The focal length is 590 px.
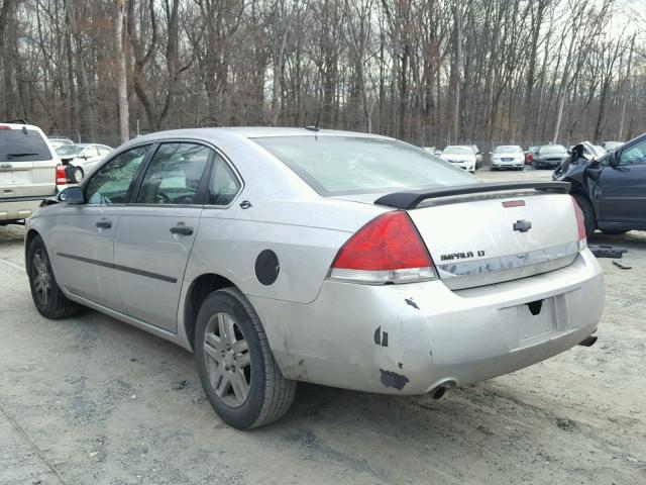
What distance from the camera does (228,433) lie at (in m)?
3.08

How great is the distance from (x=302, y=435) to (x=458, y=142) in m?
40.9

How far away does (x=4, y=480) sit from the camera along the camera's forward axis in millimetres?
2672

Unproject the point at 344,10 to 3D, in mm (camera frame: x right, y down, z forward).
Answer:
(1494, -15952, 40531)

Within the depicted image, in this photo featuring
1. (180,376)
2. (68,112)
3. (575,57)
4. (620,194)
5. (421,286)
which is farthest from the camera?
(575,57)

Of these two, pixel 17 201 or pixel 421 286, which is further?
pixel 17 201

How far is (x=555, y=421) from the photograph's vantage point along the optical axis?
10.5 feet

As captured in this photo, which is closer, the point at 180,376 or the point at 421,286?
the point at 421,286

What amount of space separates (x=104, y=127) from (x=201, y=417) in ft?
143

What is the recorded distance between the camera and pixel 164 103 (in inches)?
1507

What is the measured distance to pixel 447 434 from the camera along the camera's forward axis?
305 centimetres

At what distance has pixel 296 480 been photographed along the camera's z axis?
266 cm

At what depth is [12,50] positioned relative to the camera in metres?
39.1

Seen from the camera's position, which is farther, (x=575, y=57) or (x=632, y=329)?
(x=575, y=57)

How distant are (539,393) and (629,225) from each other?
18.2ft

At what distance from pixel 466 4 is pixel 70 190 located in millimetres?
42890

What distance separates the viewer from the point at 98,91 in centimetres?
3959

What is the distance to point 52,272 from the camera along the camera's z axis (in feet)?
15.8

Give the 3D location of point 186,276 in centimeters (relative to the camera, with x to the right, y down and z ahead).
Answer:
(-76, 19, 327)

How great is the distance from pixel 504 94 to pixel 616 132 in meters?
23.5

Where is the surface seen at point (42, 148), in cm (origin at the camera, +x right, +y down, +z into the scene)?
(-439, -148, 923)

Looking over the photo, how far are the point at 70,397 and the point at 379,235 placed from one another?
2.27 metres

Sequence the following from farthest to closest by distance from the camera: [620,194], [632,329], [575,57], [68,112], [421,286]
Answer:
[575,57]
[68,112]
[620,194]
[632,329]
[421,286]
